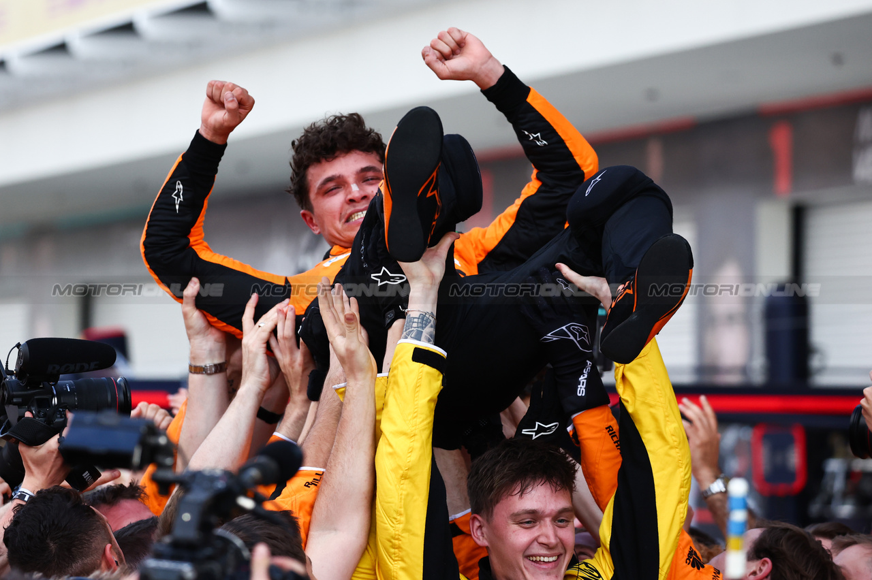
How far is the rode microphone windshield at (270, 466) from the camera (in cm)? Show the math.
Edge pixels: (247, 486), (296, 443)
True span ≈ 10.6 cm
Apparent span = sqrt((296 - 247)^2 + (486 - 443)^2) = 65 px
Focal length ≈ 4200 px
Distance = focal length * true span / apparent span = 4200 * 10.6 / 65 = 684.9 cm
